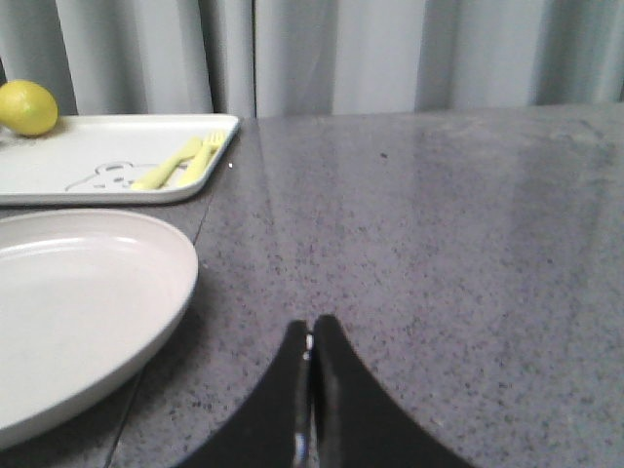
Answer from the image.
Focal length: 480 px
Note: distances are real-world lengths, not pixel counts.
Input: Measure the straight-line distance from the point at (140, 75) to the point at (80, 297). Answer in a sentence.
Output: Measured in 3D, the distance from the point at (140, 75) to the point at (80, 297) is 47.5 centimetres.
Input: dist the point at (55, 339) to the point at (193, 378)? Answer in a sentence.
Output: The point at (55, 339) and the point at (193, 378) are 8.5 centimetres apart.
Input: What's the camera's distance to the point at (99, 110)? Answer in a sentence.
Output: Measured from the camera, the point at (99, 110) is 67.9 centimetres away.
